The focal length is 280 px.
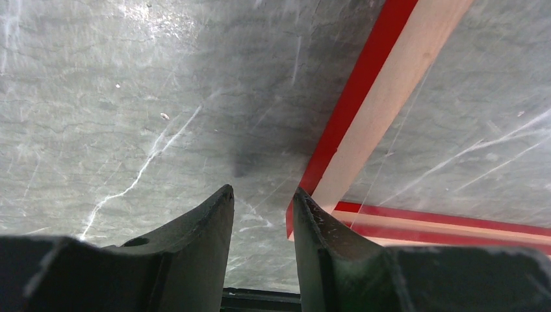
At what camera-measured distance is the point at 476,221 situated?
196 mm

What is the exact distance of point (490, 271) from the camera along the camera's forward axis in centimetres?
3.2

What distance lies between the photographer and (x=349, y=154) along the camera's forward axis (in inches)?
5.28

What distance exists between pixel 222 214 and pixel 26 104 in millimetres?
100

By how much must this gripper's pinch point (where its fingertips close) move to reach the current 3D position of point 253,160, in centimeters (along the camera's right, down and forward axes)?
(-0.5, -1.6, 0.2)

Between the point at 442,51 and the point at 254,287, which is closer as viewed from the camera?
the point at 442,51

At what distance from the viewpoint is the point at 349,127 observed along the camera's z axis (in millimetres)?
123

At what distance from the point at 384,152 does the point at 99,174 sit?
0.16m

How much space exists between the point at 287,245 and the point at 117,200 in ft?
0.40

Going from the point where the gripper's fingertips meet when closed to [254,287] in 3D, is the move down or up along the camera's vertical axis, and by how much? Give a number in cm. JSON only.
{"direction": "down", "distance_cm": 11.0}

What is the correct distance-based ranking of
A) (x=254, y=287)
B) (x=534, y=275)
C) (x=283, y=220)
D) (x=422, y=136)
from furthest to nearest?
1. (x=254, y=287)
2. (x=283, y=220)
3. (x=422, y=136)
4. (x=534, y=275)

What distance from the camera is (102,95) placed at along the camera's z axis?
0.12 m

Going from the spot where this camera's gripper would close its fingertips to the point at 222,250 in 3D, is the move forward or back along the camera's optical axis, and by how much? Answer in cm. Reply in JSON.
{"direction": "back", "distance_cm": 3.5}

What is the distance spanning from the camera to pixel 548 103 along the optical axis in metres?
0.13

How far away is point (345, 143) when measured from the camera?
13.0cm

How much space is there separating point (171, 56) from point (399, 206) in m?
0.16

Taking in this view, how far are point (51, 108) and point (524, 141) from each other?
9.20 inches

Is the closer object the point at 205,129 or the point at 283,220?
the point at 205,129

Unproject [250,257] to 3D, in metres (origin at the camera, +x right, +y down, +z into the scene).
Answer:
(-0.020, 0.082, 0.230)

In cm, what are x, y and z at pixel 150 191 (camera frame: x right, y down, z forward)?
(-7.4, 2.0, 16.6)

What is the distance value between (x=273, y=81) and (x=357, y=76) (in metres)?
0.04

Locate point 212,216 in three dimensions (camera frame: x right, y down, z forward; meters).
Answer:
(-0.022, 0.020, 0.098)

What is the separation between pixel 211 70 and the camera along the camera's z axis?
0.11 m

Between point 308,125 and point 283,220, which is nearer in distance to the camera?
point 308,125

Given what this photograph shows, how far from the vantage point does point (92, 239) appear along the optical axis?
0.664 ft

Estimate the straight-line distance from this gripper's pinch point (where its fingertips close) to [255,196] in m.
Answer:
0.02

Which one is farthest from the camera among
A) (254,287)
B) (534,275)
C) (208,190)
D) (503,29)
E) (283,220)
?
(254,287)
